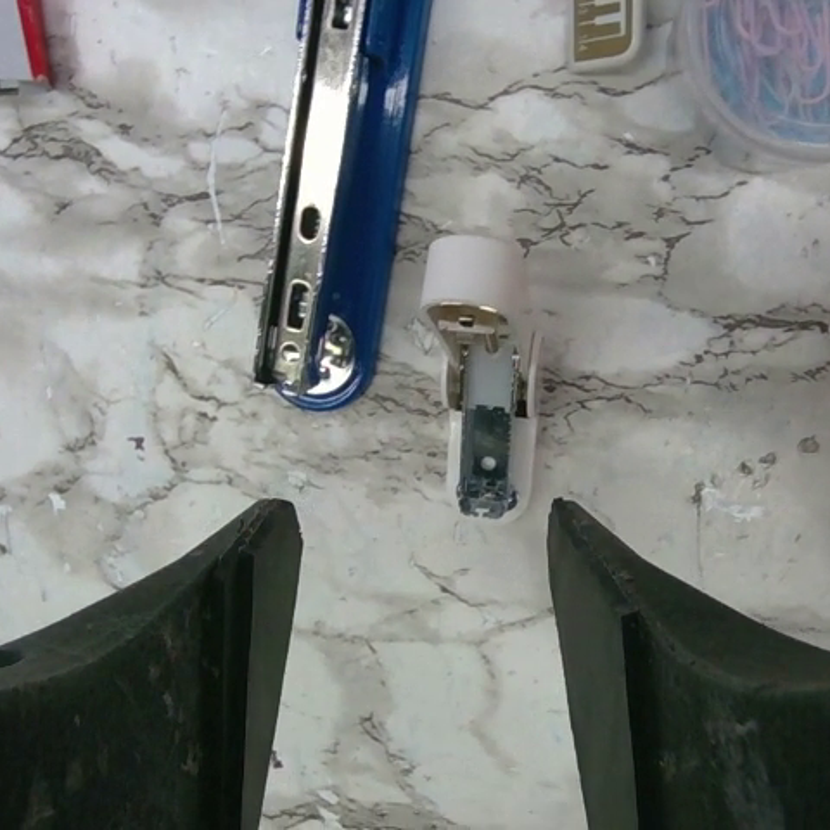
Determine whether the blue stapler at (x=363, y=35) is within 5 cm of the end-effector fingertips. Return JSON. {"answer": false}
